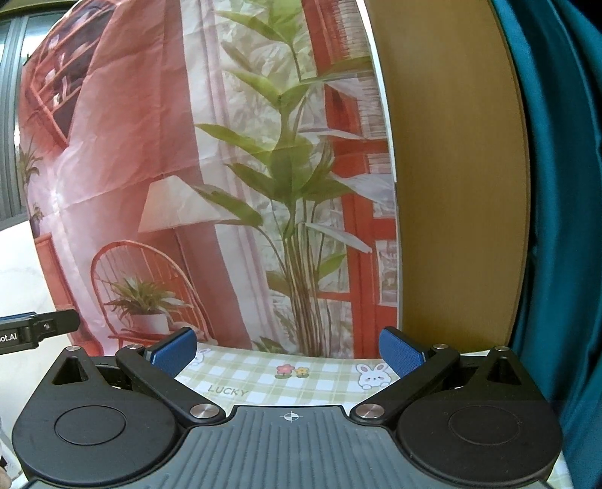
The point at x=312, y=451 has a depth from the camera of 4.6 cm.
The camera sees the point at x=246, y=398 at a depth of 54.4 cm.
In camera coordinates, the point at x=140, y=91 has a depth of 52.0 cm.
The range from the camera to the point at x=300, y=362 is 65.0 cm.
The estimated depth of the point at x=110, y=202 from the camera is 64.4 cm.
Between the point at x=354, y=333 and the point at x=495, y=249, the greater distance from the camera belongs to the point at x=354, y=333.
